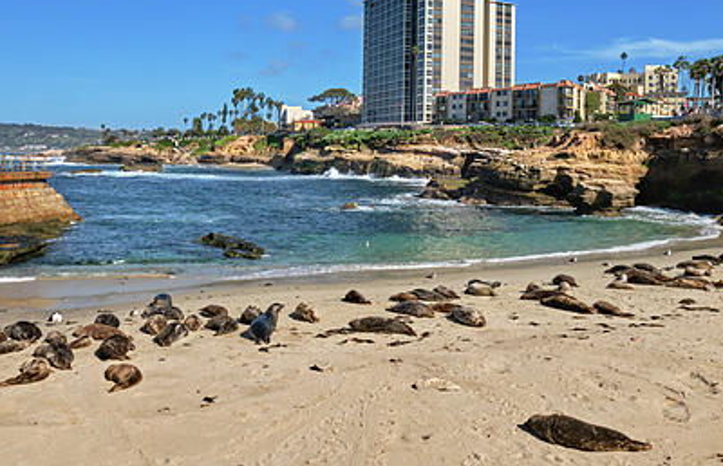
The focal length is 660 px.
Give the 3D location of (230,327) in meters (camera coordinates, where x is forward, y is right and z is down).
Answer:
(13.15, -2.36, 1.69)

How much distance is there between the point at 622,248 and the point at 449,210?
73.9 ft

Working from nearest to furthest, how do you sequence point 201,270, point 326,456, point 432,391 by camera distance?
point 326,456, point 432,391, point 201,270

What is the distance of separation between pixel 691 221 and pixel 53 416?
3854 cm

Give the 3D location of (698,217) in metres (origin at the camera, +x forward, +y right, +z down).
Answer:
(41.04, 22.19, -1.01)

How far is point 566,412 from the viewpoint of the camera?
7.91 meters

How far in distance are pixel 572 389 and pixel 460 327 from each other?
432cm

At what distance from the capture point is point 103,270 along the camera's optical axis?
72.3 feet

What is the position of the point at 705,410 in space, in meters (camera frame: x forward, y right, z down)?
(7.72, 4.11, 2.08)

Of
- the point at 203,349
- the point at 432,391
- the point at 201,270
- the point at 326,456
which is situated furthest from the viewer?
the point at 201,270

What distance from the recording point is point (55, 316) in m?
14.2

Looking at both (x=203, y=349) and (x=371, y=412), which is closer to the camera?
(x=371, y=412)

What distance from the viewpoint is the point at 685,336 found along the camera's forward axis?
11.5 metres

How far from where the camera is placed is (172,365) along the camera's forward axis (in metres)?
10.8

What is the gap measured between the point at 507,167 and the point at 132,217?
2914 centimetres

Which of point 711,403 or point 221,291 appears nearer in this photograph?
point 711,403

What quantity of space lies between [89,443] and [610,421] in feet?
18.6

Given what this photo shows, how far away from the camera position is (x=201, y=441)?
7671mm

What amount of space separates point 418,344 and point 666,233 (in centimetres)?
2481

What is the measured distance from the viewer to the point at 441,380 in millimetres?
9505

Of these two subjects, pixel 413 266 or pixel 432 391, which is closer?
pixel 432 391

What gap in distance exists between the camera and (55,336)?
12135 mm

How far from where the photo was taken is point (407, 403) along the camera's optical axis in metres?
8.58
